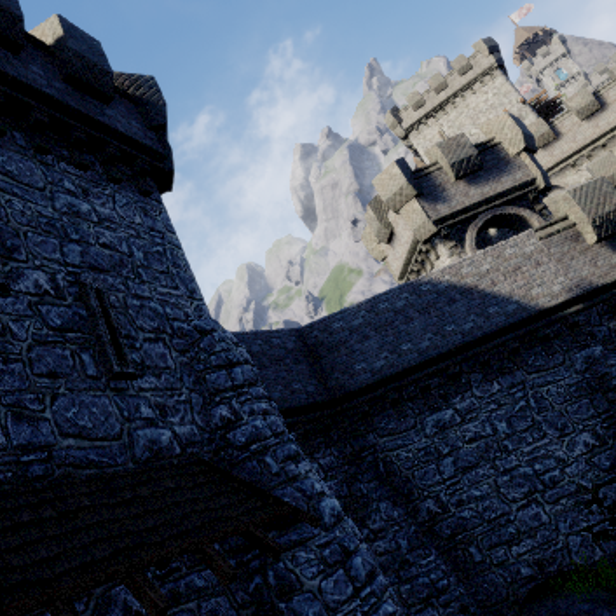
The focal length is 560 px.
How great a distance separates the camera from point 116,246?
10845 millimetres

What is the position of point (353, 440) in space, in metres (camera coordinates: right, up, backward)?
(1.25, -4.06, -17.52)

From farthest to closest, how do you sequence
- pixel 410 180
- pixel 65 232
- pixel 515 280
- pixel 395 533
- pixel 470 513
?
pixel 410 180
pixel 515 280
pixel 470 513
pixel 395 533
pixel 65 232

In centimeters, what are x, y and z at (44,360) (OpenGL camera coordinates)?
(-389, -77, -769)

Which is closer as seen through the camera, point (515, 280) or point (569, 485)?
point (569, 485)

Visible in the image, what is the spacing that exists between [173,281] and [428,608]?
1030cm

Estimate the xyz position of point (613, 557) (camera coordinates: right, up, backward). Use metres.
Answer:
(8.03, -6.75, -16.64)

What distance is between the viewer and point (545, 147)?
139 feet

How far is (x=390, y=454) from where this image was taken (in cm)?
1742

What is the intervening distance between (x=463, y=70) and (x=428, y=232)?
3995cm

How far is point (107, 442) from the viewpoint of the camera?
791 centimetres

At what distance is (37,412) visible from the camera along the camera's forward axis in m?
7.11

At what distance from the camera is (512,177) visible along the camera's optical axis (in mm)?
25355

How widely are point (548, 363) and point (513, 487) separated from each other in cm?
397

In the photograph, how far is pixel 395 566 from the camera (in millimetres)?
15213

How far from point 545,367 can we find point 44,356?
50.6 feet

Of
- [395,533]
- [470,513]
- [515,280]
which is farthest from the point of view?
[515,280]

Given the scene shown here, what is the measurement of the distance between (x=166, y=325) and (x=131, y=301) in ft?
3.01

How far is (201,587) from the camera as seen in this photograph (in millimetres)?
8014

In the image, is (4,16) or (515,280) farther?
(515,280)

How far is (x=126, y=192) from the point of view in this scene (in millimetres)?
12378

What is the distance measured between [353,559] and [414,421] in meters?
8.17

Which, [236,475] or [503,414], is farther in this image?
[503,414]
